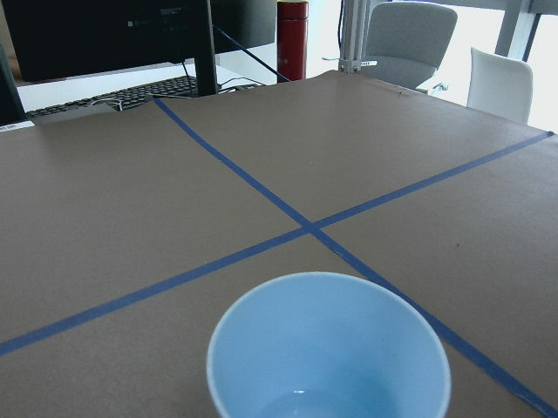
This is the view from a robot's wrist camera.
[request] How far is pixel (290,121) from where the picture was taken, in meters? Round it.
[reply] 0.57 m
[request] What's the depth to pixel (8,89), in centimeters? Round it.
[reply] 66 cm
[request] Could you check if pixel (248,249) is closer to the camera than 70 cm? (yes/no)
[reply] yes
